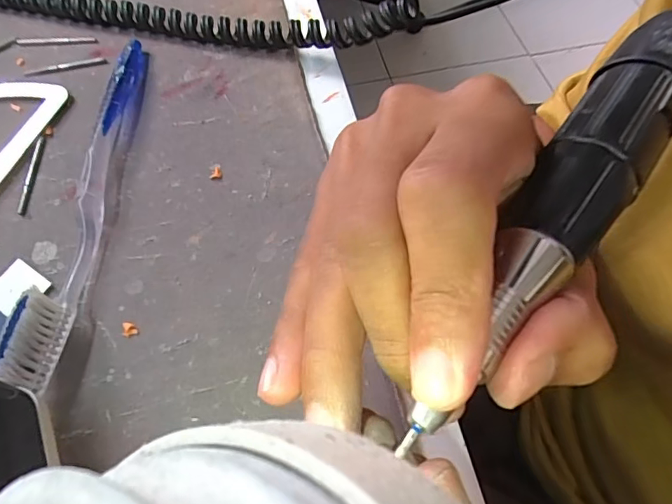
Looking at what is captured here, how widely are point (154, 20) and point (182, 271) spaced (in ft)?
0.503

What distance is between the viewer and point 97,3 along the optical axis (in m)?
0.272

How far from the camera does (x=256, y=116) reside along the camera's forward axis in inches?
9.67

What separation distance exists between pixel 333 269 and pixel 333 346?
19mm

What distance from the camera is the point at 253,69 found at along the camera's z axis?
262 millimetres

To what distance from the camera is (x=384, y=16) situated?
0.234 meters

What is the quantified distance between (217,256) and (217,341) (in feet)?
0.119

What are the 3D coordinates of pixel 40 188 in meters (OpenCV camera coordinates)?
(-0.132, -0.028, 0.222)

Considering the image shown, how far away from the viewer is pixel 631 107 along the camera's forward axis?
14.1 cm

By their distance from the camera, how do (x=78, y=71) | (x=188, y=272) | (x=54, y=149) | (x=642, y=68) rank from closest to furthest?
(x=642, y=68), (x=188, y=272), (x=54, y=149), (x=78, y=71)

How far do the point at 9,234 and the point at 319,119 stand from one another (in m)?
0.147

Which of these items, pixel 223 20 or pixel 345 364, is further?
pixel 223 20

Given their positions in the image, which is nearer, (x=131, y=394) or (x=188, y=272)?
(x=131, y=394)

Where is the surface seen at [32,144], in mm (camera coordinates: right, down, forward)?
(-143, -51, 233)

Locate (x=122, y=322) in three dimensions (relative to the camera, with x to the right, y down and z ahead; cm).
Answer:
(-8.0, 2.6, 19.1)

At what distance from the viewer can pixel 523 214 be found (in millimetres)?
129

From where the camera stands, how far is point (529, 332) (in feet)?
0.381

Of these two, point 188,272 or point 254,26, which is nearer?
point 188,272

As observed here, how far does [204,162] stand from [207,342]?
0.285ft

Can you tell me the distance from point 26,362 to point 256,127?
0.139 metres

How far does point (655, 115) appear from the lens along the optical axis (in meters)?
0.142

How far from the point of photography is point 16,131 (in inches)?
9.31

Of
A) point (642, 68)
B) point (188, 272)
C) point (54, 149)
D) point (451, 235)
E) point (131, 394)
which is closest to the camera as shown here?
point (451, 235)
